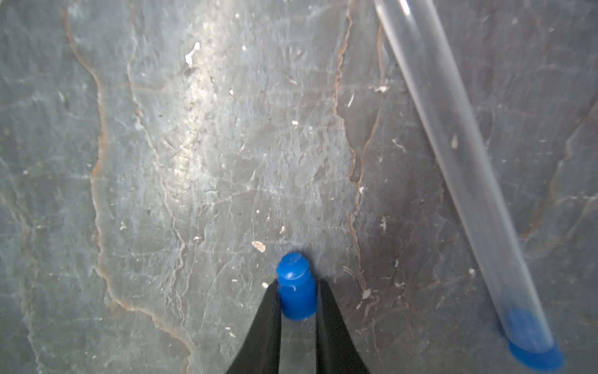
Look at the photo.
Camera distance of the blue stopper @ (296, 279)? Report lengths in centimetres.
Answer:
Roughly 8.7 cm from the viewpoint.
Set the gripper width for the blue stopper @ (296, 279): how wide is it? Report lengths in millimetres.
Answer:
Around 16 mm, I'd say.
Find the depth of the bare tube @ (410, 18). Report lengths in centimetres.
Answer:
It's roughly 7.4 cm from the lens.
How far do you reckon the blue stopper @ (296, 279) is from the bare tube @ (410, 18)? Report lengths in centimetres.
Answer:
Best guess: 10.1 cm.
